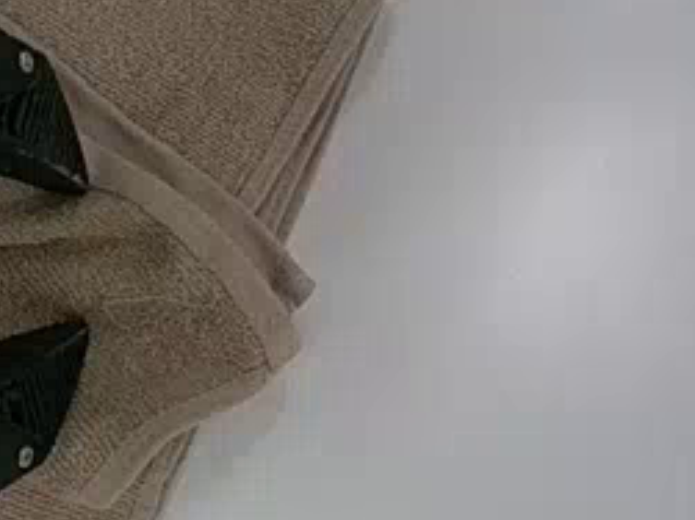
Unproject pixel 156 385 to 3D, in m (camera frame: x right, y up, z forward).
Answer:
(-0.067, -0.044, 0.205)

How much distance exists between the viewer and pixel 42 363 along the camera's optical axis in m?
0.16

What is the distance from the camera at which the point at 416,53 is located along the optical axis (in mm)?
271

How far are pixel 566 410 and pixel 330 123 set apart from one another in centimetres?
17.0

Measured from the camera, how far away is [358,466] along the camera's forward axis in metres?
0.24

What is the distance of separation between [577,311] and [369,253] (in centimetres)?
11.0

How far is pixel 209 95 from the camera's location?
217 mm

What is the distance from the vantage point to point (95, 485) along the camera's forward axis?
0.20 meters

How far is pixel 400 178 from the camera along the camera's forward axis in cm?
26.2

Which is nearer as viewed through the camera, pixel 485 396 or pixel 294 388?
pixel 294 388

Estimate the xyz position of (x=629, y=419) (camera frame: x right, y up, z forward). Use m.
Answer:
(0.134, -0.076, 0.300)

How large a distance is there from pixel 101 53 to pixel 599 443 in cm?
27.4

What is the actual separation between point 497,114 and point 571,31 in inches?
2.66

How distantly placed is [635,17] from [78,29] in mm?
278

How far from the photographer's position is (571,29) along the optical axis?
0.31 meters

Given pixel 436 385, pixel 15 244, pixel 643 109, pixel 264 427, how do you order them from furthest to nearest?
1. pixel 643 109
2. pixel 436 385
3. pixel 264 427
4. pixel 15 244

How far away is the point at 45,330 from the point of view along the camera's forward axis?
0.609 ft

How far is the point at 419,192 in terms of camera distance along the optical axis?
265 millimetres

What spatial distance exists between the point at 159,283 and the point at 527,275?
16.8 centimetres

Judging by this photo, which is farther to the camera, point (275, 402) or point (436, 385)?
point (436, 385)

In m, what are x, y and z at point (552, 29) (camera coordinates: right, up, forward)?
(0.100, 0.114, 0.304)

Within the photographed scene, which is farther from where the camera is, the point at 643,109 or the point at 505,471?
the point at 643,109

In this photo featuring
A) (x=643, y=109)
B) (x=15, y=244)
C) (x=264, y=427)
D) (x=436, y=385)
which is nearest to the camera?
(x=15, y=244)
